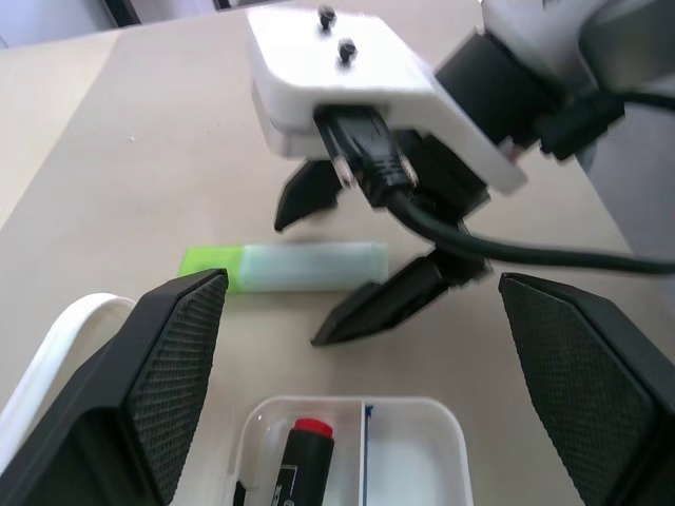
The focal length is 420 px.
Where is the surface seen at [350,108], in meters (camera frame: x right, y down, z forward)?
(0.004, -0.046, 0.128)

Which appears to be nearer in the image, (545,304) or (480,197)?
(545,304)

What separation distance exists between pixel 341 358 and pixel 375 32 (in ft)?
0.468

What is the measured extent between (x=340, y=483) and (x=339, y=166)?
5.16 inches

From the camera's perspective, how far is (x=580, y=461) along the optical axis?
69mm

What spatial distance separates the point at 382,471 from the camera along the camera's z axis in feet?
0.561

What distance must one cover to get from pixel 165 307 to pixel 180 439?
0.023 meters

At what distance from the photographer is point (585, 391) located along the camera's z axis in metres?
0.067

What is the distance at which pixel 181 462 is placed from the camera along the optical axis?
0.073m

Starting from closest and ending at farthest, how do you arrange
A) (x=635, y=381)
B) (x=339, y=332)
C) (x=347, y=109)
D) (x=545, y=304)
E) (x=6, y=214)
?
(x=635, y=381), (x=545, y=304), (x=347, y=109), (x=339, y=332), (x=6, y=214)

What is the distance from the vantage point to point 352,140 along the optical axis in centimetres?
11.8

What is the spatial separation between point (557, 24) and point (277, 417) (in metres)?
0.185

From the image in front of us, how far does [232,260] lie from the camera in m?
0.246

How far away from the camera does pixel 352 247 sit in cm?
23.7

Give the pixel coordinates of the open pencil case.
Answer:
(349, 423)

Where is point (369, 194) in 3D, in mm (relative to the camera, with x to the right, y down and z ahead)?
(9, -17, 115)

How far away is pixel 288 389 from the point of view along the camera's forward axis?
198 millimetres

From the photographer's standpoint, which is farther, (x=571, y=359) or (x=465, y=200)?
(x=465, y=200)
